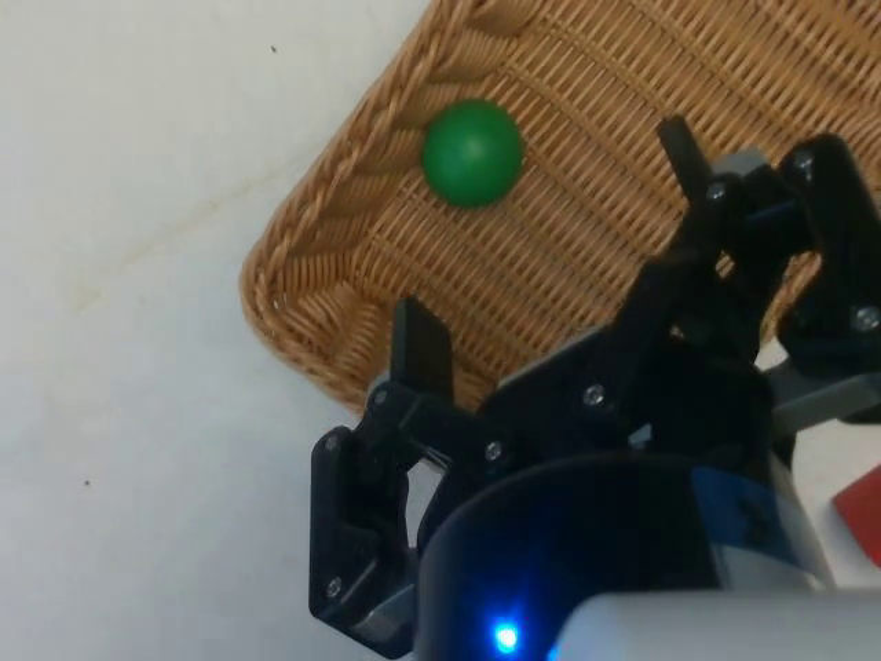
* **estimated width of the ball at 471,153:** 4.7 centimeters
